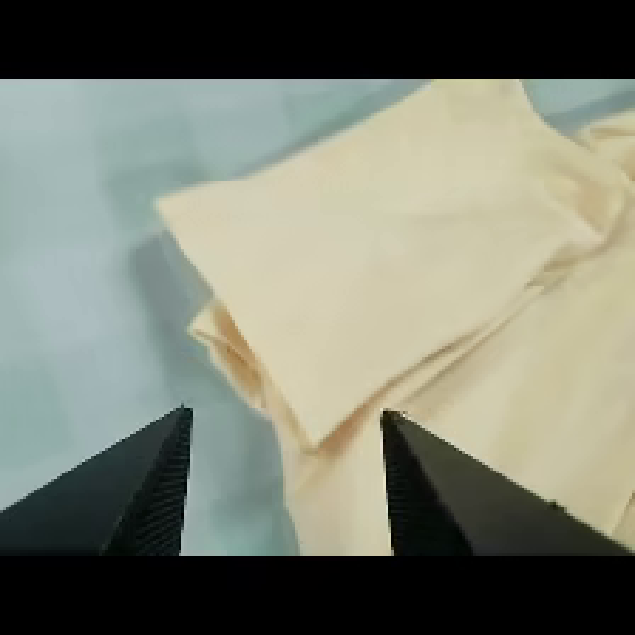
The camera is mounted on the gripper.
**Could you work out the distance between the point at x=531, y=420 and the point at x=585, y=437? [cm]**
~2.9 centimeters

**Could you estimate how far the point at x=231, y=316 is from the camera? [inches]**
~10.7 inches

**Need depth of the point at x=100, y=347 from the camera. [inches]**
~10.2 inches

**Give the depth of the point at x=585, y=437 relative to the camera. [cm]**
~31.5 centimeters

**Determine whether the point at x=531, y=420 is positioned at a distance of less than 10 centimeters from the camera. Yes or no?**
no

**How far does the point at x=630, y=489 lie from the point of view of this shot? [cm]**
~31.9 centimeters

